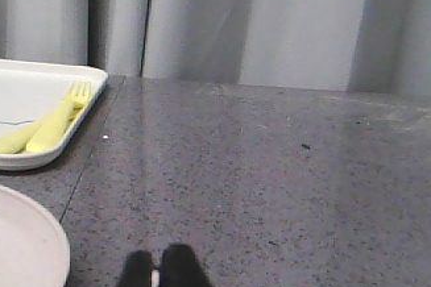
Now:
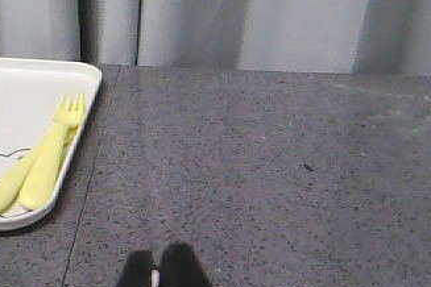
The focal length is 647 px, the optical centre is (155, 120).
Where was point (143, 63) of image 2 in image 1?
[147, 75]
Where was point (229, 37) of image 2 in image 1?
[230, 55]
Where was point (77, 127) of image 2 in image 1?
[82, 107]
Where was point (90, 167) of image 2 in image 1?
[95, 136]
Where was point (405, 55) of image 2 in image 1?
[397, 78]
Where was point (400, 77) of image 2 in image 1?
[393, 95]
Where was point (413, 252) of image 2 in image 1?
[408, 202]
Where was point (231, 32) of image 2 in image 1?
[231, 50]
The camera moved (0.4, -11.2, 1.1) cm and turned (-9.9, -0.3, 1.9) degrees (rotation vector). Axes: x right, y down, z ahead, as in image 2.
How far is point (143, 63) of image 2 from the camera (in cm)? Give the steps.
Same point in image 1: (147, 75)
Lens distortion: small
With the camera's turn undone = (147, 75) rotated by (9.9, 0.3, -1.9) degrees = (147, -40)
Shift in y = -40 − 63 = -103 px
Pixels from centre = -40 − 120 = -160 px
Depth = (focal length × move down − pixels from centre × move ahead) / shift = (647 × (-11.2) − (-160) × 1.1) / (-103) = (-7246.4 − (-176)) / (-103) = -7070.4 / (-103) = 68.6 cm
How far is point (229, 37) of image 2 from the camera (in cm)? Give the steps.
Same point in image 1: (230, 55)
Lens distortion: small
With the camera's turn undone = (230, 55) rotated by (9.9, 0.3, -1.9) degrees = (232, -64)
Shift in y = -64 − 37 = -101 px
Pixels from centre = -64 − 120 = -184 px
Depth = (focal length × move down − pixels from centre × move ahead) / shift = (647 × (-11.2) − (-184) × 1.1) / (-101) = (-7246.4 − (-202.4)) / (-101) = -7044 / (-101) = 69.7 cm
